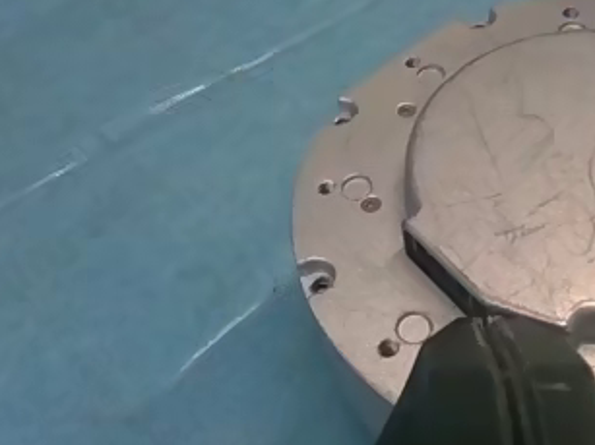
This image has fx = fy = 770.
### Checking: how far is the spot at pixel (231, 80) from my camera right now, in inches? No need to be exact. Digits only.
8

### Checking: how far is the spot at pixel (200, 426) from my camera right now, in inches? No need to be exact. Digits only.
6

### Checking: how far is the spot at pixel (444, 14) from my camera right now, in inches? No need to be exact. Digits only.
8

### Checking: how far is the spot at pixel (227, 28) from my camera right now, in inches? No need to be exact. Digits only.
9

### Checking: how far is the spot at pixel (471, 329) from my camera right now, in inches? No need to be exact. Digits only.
4

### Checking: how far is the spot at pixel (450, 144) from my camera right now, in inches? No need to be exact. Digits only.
5

